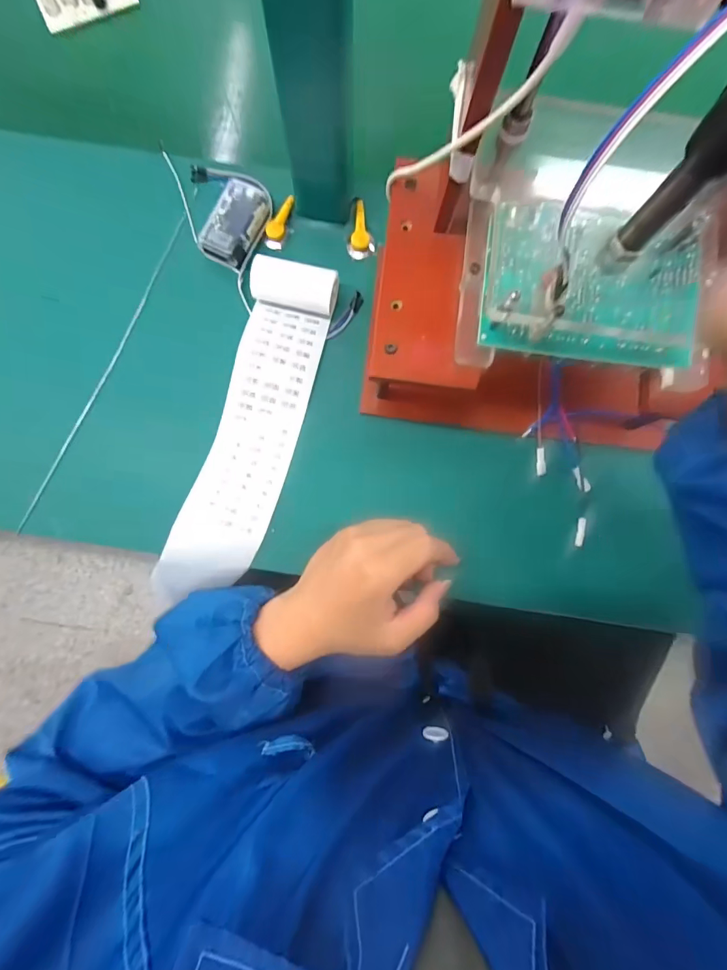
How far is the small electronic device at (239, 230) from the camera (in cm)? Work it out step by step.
Edge pixels: (257, 184), (216, 262)
Physical size: about 7.5 cm
Size in pixels = sqrt((257 - 216)^2 + (262 - 184)^2) = 88 px
Focal length: about 440 px
Depth = focal length * physical size / size in pixels = 440 * 7.5 / 88 = 37.5 cm
